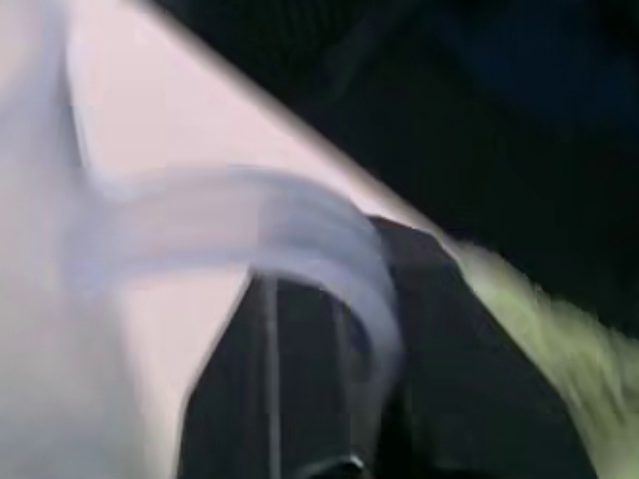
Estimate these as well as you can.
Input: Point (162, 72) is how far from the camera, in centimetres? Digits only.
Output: 29.3
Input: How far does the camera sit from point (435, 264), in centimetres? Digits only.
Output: 7.7
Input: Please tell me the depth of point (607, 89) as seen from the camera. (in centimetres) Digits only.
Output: 89.3
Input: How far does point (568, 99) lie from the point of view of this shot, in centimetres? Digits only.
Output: 90.8
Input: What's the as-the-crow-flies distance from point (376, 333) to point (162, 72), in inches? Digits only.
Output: 9.7
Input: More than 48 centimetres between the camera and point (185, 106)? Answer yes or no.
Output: No
